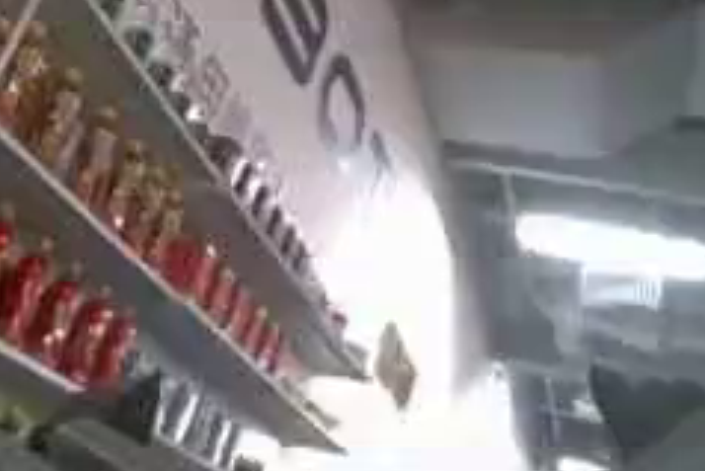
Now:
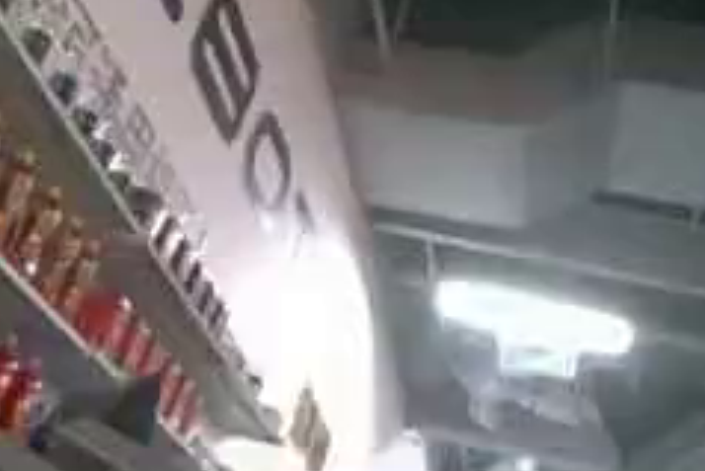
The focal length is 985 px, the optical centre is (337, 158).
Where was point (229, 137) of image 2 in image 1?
[302, 81]
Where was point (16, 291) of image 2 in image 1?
[106, 244]
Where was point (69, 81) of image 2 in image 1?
[143, 35]
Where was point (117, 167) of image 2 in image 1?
[194, 117]
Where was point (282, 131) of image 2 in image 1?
[355, 72]
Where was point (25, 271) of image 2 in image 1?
[113, 223]
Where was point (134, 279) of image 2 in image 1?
[218, 227]
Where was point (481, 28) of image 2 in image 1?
out of view
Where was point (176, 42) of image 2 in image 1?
out of view
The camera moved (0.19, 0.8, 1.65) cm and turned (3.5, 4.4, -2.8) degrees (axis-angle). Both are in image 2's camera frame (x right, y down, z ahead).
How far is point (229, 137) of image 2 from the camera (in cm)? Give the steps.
Same point in image 1: (302, 81)
Lens distortion: small
Corrected for the turn = (302, 81) rotated by (-3.5, -4.4, 2.8) degrees = (228, 138)
Disparity in x = 228 - 229 = -1 px, too small to triangulate
Depth by eye ~ 475.6 cm
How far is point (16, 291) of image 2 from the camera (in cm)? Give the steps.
Same point in image 1: (106, 244)
Lens distortion: small
Corrected for the turn = (106, 244) rotated by (-3.5, -4.4, 2.8) degrees = (17, 294)
Disparity in y = 294 - 291 = 3 px, too small to triangulate
Depth by eye ~ 237.6 cm
